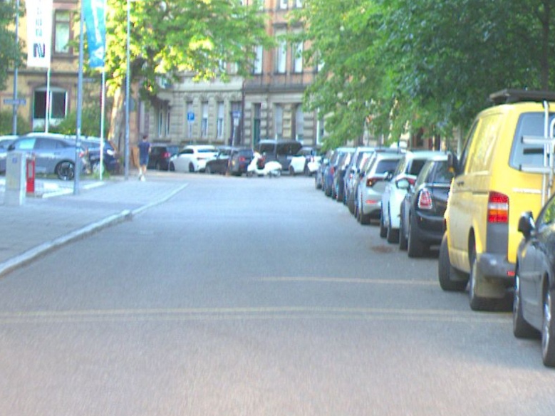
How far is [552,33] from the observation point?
48.8 metres

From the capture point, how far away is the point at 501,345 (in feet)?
60.9

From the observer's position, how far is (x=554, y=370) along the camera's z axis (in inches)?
663

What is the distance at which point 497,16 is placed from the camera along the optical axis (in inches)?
1850

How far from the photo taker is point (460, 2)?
47.9 meters
